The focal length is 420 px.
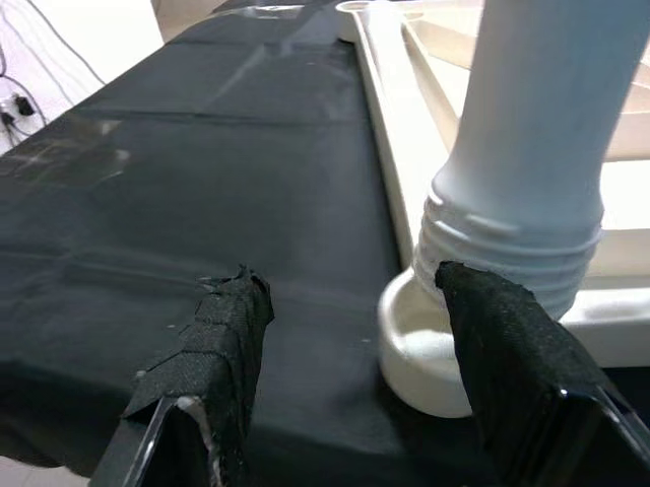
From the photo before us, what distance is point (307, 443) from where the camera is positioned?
15.5cm

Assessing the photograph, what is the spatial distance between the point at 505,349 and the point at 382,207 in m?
0.198

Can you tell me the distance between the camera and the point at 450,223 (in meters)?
0.109

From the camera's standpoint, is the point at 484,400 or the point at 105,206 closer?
the point at 484,400

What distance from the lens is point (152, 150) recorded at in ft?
1.084

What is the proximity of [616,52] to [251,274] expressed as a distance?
0.090 meters

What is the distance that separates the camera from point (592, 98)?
85mm

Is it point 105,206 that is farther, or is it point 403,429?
point 105,206

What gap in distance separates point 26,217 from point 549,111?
0.305 m

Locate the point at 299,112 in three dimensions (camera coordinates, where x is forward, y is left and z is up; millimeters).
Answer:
(369, 27, 118)

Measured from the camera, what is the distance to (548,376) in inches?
2.43

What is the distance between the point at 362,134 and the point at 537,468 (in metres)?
0.298

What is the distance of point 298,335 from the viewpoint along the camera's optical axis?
19.1 centimetres

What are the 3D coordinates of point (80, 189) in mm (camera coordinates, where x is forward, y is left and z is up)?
(293, 177, 39)

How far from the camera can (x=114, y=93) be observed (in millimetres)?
419

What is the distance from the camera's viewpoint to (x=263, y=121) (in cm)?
36.0

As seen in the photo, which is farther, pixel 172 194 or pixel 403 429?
pixel 172 194

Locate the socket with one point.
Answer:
[427, 351]
